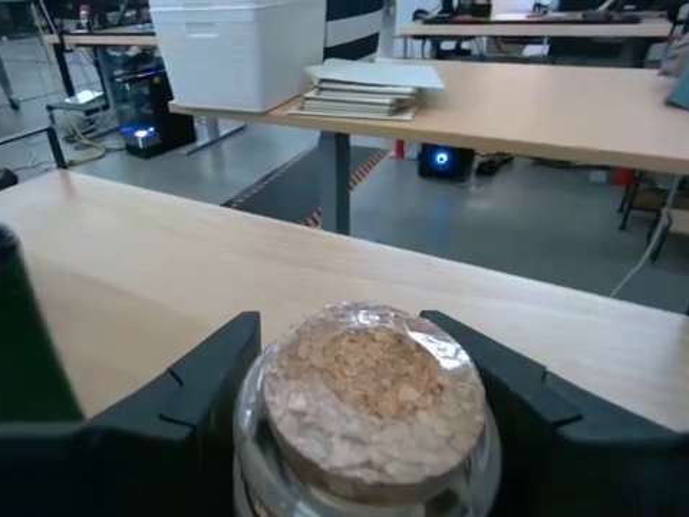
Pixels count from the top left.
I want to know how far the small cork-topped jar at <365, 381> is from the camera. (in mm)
Approximately 72 millimeters
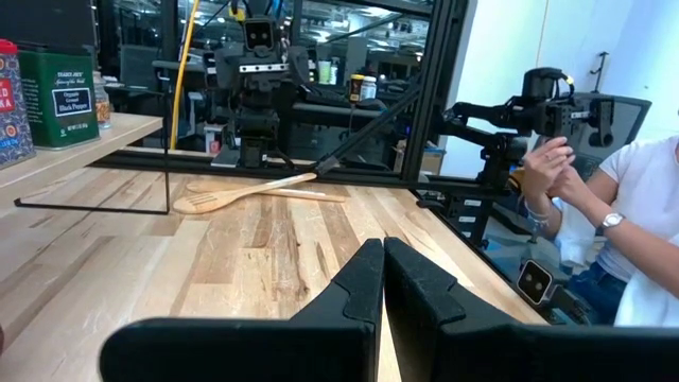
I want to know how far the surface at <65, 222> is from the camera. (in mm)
Approximately 474 millimeters
